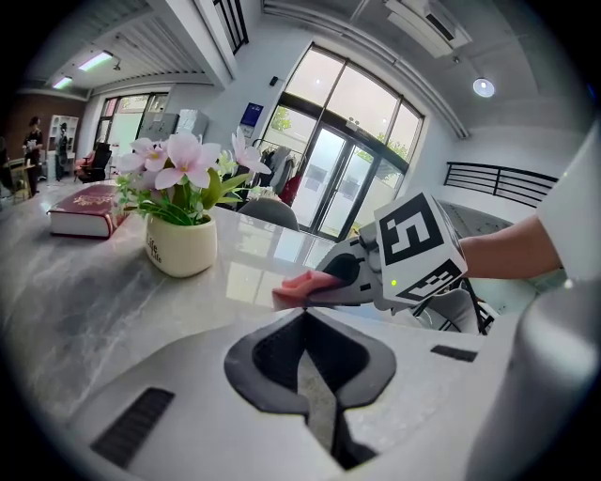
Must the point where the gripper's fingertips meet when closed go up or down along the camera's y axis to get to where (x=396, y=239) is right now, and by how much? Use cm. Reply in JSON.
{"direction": "up", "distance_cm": 5.3}

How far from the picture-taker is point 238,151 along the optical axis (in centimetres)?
13.8

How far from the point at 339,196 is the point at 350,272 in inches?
130.41

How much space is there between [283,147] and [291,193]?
0.89 metres

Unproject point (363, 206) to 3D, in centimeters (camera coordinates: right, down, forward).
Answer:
(155.6, -82.1, 334.9)

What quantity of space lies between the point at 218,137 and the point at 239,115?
1.975ft

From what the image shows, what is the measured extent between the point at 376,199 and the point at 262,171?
3822 millimetres

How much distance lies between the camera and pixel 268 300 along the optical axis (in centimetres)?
20.5

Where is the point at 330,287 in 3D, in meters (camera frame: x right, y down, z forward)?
(0.039, 0.068, 0.188)

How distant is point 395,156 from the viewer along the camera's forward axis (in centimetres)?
295.5

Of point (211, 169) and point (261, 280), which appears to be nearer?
point (211, 169)

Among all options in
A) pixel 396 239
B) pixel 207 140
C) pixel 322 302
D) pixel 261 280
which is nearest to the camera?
pixel 396 239

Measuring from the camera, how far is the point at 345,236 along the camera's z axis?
3.53 m

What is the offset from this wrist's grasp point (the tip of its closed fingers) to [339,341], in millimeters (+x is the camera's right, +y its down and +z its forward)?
(13, 4, -42)

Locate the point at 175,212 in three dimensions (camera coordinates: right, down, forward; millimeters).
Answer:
(-165, -34, 148)

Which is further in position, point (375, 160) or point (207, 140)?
point (375, 160)

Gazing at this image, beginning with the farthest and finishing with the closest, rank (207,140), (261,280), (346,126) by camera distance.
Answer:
(346,126), (207,140), (261,280)

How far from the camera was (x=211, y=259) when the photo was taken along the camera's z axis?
8.47 inches

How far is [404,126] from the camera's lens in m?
2.71

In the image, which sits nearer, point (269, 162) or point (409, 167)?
point (269, 162)

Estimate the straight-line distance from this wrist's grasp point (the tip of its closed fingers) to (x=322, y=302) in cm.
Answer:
8.6

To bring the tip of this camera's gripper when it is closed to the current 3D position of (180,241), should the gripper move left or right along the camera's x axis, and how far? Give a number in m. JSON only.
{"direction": "left", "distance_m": 0.168}

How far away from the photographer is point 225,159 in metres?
0.14

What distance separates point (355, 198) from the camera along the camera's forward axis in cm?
329.1

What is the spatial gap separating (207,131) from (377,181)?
3.98m

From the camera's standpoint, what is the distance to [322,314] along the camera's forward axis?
9.5cm

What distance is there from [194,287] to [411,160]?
474.2cm
